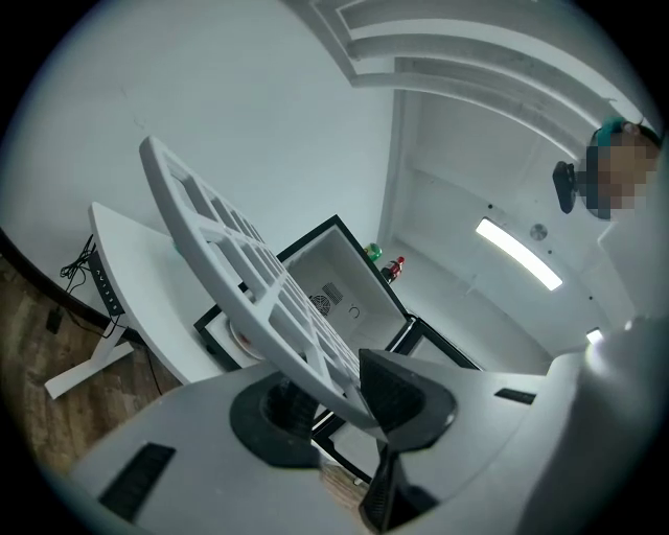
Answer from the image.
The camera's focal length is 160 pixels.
(1) depth from camera for the spot at (471, 194)
Options: 1.477 meters | 0.838 meters
Solution: 1.477 meters
(2) How far is the spot at (270, 135) from where the picture was taken?
Options: 0.603 meters | 1.040 meters
Solution: 0.603 meters
(3) Range to the spot at (433, 271)?
Options: 2.641 meters | 1.339 meters
Solution: 2.641 meters
(4) Which one is less deep in the scene, the spot at (332, 305) or the spot at (233, 348)?
Options: the spot at (332, 305) | the spot at (233, 348)
Solution: the spot at (233, 348)
(5) Depth comparison between the spot at (286, 264) and the spot at (291, 327): which is farther?
Options: the spot at (286, 264) | the spot at (291, 327)
Solution: the spot at (286, 264)
